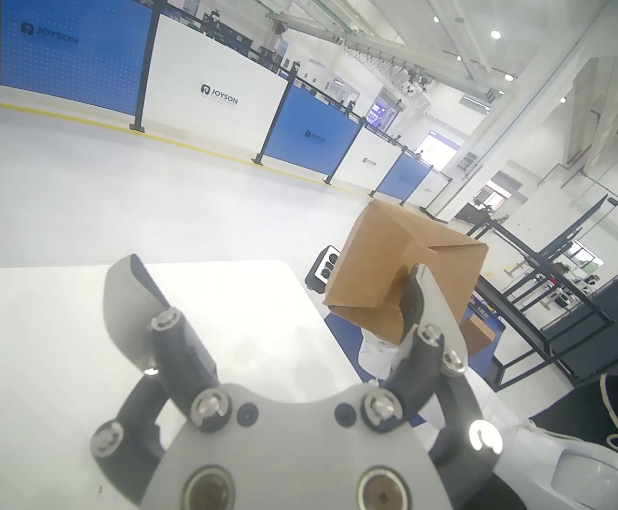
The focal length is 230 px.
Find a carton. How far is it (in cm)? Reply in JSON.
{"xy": [386, 256], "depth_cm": 14.2}
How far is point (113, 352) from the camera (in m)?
0.37
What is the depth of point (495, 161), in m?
4.90
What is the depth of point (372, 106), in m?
5.85
